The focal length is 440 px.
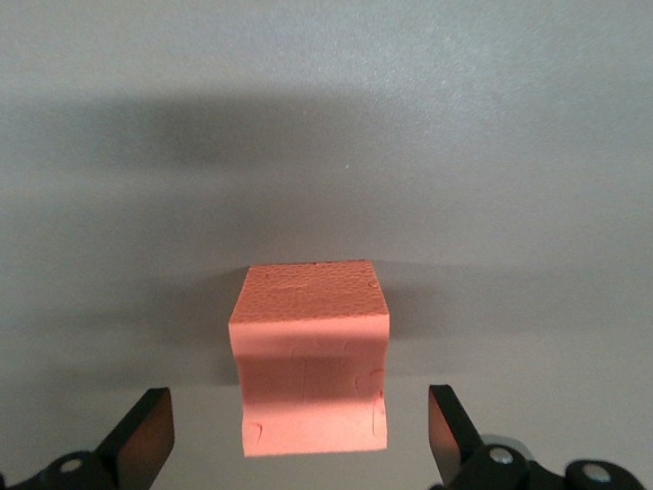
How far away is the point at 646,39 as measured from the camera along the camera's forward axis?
18.6 centimetres

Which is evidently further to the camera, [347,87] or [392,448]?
[392,448]

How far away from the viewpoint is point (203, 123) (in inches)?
7.73

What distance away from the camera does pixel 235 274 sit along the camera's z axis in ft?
0.724

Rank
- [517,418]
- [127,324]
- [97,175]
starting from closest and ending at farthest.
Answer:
[97,175]
[127,324]
[517,418]

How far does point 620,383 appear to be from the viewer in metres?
0.243

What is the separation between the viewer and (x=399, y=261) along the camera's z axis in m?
0.219

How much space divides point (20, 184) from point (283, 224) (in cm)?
12.5

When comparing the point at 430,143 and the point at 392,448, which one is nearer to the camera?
the point at 430,143

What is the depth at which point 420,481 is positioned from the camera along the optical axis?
0.265 m

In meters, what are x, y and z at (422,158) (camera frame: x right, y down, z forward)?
(0.045, -0.041, 0.202)

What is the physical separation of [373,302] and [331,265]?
0.047m

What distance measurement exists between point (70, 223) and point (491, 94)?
20.7cm

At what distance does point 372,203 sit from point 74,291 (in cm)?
15.7

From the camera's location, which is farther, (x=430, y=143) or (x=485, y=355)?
(x=485, y=355)

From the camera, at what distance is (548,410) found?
0.249m

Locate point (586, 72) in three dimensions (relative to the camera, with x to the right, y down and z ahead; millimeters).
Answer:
(116, -77, 190)

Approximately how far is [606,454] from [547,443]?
38mm

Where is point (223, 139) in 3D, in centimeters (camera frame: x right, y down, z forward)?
(-4.7, -4.9, 19.9)

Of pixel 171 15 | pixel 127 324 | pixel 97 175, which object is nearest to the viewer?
pixel 171 15

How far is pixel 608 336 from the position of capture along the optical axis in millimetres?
234

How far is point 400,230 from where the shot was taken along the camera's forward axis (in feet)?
0.700

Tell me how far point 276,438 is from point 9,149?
0.581ft
